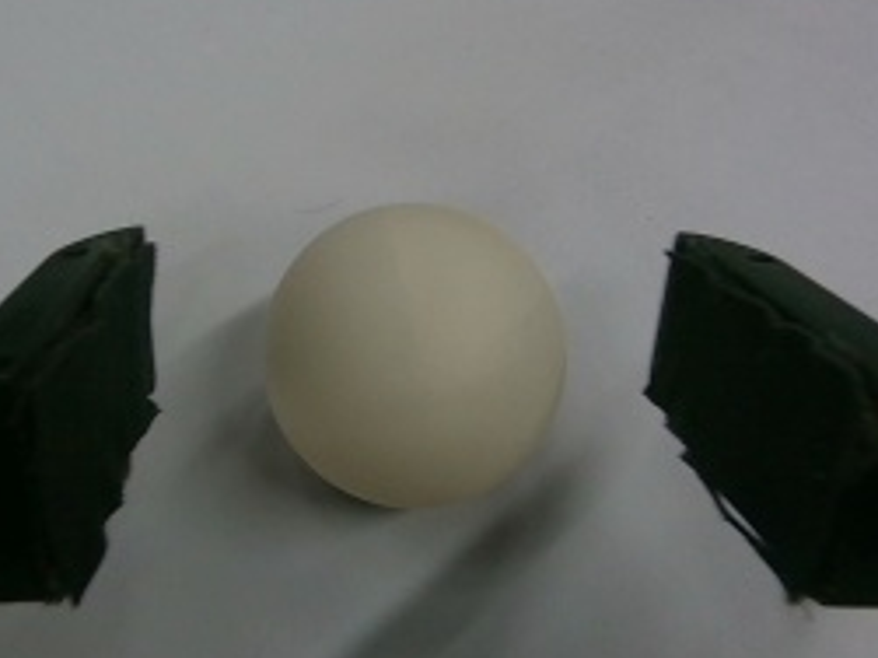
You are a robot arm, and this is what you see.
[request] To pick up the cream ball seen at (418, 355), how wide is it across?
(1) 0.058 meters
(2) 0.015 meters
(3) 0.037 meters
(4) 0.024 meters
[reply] (3) 0.037 meters
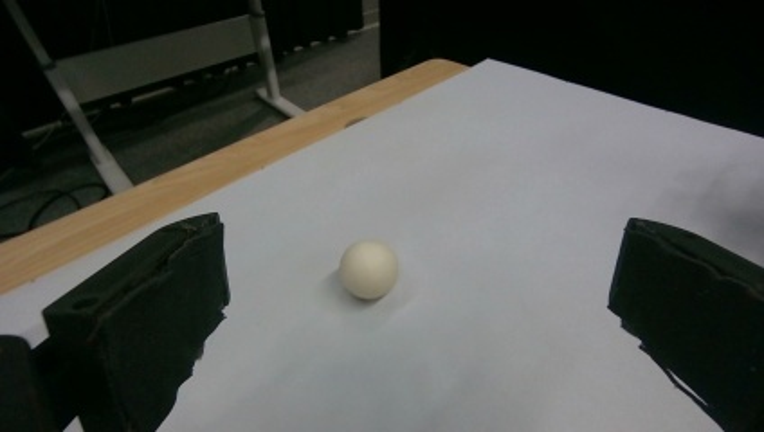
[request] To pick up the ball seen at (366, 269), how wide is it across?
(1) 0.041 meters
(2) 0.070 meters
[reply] (1) 0.041 meters
